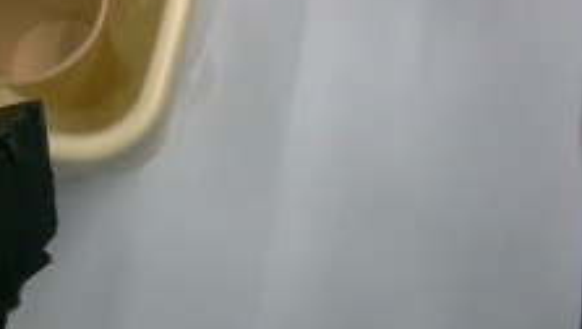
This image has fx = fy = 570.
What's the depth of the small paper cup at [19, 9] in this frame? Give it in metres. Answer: 0.282 metres
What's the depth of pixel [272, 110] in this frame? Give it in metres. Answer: 0.333 metres
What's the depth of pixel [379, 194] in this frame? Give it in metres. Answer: 0.340 metres
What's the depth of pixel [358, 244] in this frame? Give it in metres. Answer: 0.335 metres
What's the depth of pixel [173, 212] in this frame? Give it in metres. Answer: 0.319 metres
